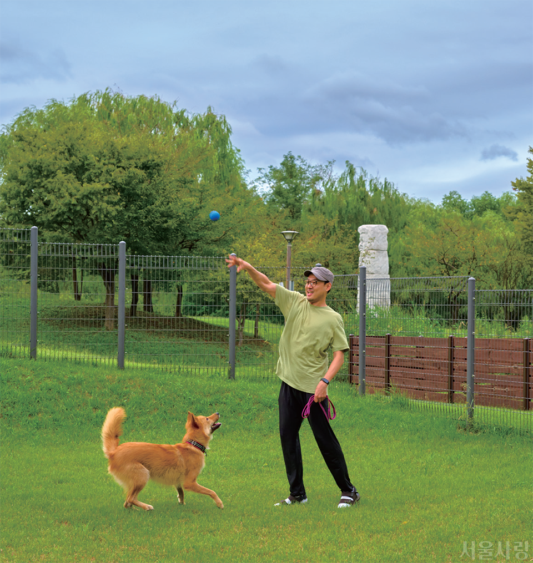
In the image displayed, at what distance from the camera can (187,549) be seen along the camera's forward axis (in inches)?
180

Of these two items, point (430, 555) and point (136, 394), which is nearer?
point (430, 555)

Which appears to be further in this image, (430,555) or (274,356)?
(274,356)

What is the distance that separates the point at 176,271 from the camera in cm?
1202

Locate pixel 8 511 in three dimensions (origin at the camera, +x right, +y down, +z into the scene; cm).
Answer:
(-233, 208, 550)

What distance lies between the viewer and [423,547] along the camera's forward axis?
468 centimetres

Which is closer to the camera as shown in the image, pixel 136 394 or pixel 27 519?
pixel 27 519

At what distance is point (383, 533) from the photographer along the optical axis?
16.4 ft

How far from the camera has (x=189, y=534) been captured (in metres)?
4.86

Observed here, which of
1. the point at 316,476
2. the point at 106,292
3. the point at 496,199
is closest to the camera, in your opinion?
the point at 316,476

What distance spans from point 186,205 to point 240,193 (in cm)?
684

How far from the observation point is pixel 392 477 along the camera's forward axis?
22.7 ft

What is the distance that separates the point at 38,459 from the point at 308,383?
156 inches

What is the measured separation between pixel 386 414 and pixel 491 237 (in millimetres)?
23071

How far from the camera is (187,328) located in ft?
39.0

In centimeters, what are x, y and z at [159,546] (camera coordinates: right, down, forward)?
(-82, 202, 463)

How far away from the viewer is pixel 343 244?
30.0 meters

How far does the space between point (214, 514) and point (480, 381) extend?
217 inches

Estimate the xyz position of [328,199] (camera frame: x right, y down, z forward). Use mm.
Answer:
(3334, -4425, 32781)

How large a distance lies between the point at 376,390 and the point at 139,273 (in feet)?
17.0

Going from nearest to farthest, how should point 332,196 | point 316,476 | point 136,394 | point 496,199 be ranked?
point 316,476 → point 136,394 → point 332,196 → point 496,199

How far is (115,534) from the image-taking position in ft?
15.9

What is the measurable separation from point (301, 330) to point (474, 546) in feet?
7.33
